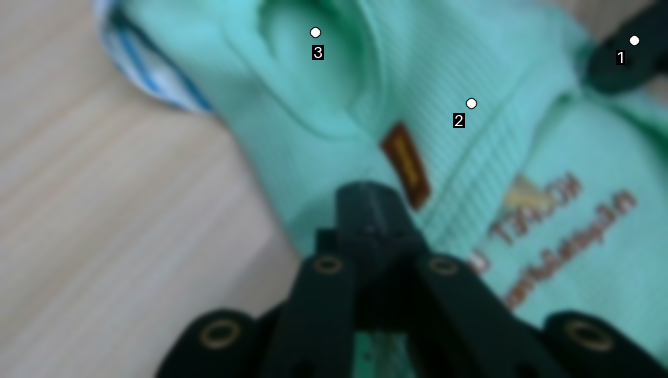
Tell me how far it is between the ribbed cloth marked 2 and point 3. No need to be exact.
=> 7 cm.
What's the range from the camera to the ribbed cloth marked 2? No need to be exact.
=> 11 cm.
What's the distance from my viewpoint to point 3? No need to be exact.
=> 14 cm.
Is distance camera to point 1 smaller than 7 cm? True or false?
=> False.
